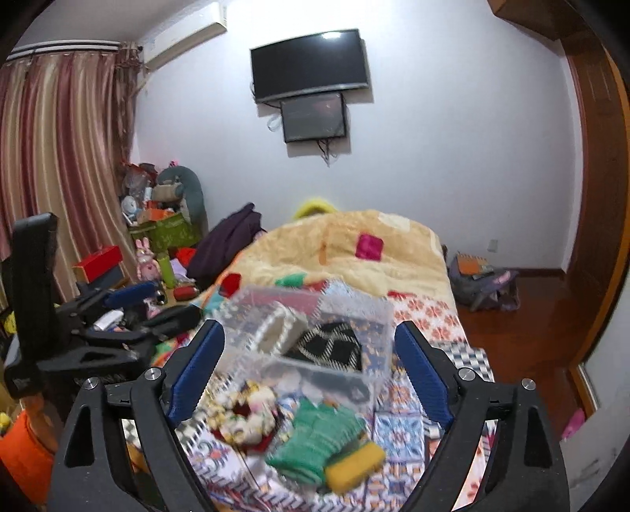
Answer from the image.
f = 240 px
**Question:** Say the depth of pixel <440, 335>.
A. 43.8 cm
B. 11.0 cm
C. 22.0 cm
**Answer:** A

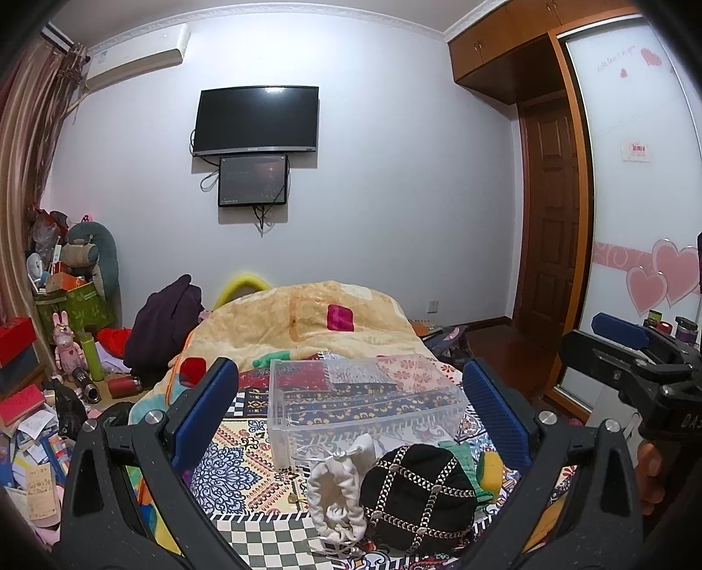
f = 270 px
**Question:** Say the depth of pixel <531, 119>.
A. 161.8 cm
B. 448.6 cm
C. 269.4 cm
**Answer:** A

